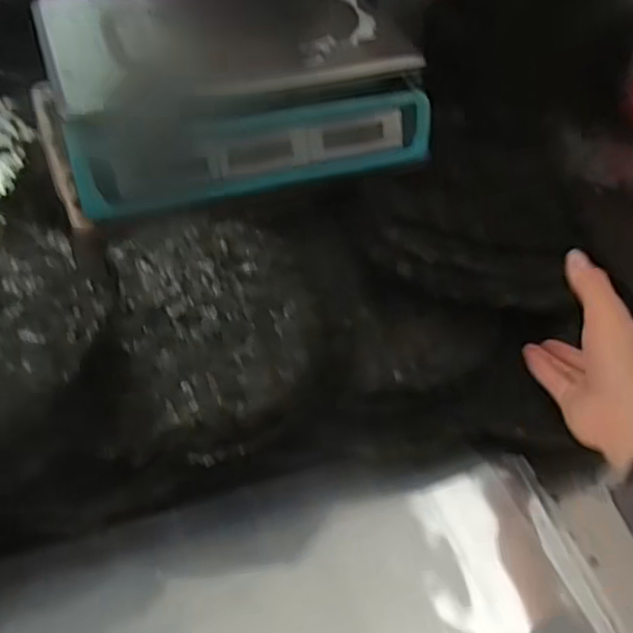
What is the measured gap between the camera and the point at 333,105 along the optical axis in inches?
25.17

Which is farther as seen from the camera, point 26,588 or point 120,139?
point 120,139

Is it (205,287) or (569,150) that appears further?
(569,150)

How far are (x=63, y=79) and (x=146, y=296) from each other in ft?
0.813

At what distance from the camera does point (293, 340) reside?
465 mm

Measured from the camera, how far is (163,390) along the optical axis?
17.14 inches

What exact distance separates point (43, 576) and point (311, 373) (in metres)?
0.219

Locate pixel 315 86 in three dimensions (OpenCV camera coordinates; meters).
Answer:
(-0.001, -0.208, 0.636)

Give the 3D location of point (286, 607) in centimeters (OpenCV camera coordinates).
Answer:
(-2.0, 18.8, 44.5)

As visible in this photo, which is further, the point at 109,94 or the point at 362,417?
the point at 109,94

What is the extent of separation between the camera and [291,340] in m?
0.465

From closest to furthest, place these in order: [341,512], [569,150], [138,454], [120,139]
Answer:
[138,454], [341,512], [120,139], [569,150]

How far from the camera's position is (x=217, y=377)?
17.45 inches

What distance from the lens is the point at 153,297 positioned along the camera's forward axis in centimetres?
49.3

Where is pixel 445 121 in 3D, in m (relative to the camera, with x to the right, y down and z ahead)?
(0.155, -0.233, 0.837)

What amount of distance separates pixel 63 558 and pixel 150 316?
0.171m

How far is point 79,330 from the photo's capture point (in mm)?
401

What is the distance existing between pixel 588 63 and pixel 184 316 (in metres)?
0.593

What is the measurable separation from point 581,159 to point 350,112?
332 millimetres

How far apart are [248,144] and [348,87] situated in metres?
0.107

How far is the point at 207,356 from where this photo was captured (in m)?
0.456

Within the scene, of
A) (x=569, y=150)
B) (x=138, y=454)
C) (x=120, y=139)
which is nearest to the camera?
(x=138, y=454)

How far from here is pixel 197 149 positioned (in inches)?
24.36
